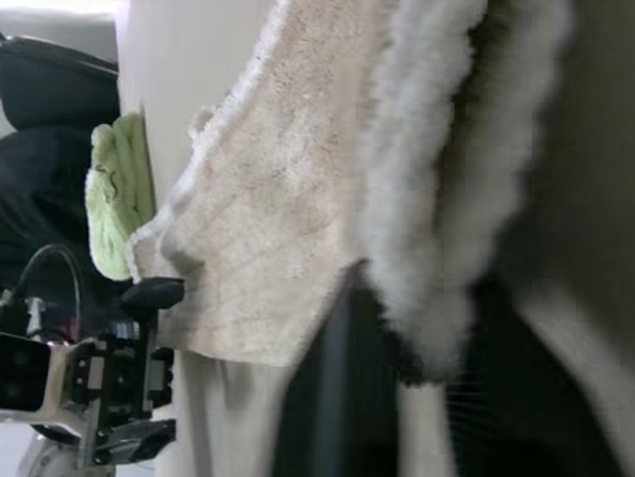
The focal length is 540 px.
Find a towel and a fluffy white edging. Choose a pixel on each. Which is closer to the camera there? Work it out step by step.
Towel: pixel (117, 178), depth ≈ 51.3 cm
Fluffy white edging: pixel (207, 139), depth ≈ 22.8 cm
Compare the depths: 22.8 < 51.3
Closer to the camera: fluffy white edging
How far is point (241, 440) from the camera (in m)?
0.28
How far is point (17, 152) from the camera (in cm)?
93.6
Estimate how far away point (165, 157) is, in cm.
44.7
